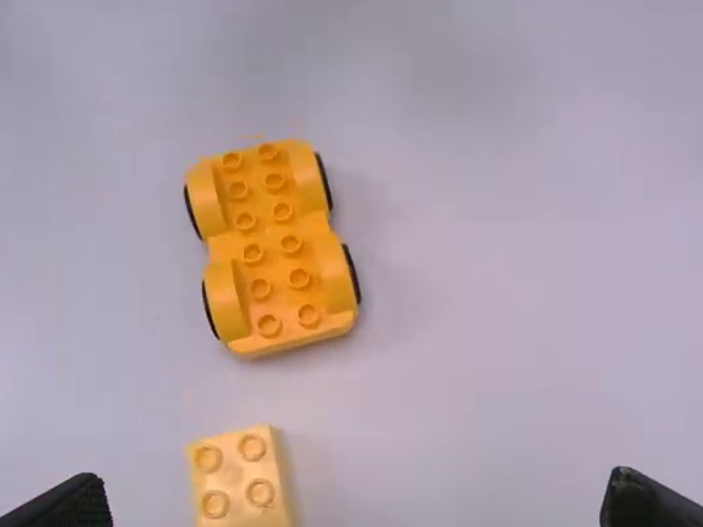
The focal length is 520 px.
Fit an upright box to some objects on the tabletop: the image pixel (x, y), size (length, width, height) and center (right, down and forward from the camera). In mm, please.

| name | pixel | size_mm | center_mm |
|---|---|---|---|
| yellow toy block | [278, 277] | [92, 57, 33] | [-34, -7, 219] |

